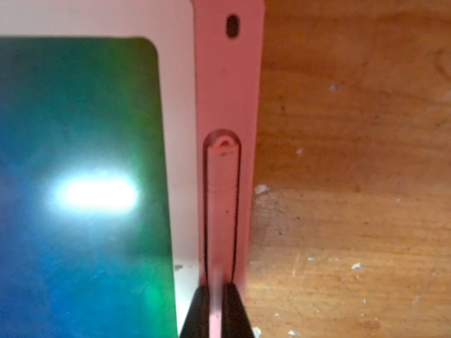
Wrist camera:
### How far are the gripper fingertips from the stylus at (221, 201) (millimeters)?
37

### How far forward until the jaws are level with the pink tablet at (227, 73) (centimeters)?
0.7

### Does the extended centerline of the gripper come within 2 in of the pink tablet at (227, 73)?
nope

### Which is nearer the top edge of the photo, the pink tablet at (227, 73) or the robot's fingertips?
the pink tablet at (227, 73)

